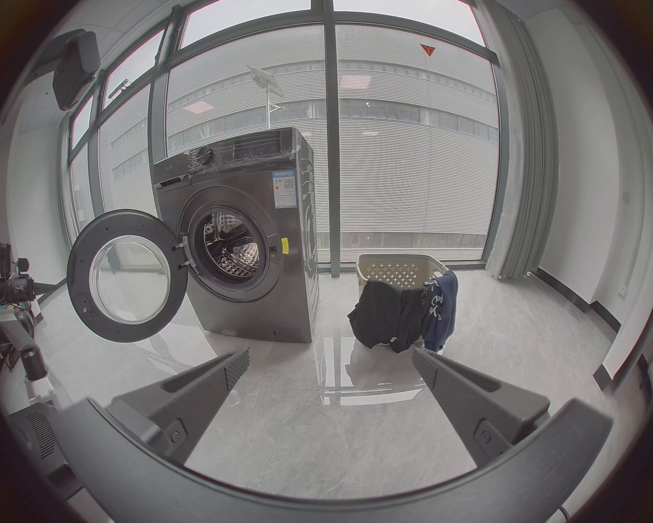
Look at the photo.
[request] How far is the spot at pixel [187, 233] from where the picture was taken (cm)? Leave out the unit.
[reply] 56.7
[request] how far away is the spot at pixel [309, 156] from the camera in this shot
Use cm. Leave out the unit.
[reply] 65.4
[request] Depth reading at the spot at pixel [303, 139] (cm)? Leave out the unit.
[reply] 53.5
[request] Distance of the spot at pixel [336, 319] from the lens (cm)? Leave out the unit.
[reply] 91.3
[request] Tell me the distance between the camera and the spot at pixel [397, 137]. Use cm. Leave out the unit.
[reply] 102.7
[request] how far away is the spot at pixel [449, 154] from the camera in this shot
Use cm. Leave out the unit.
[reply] 105.2
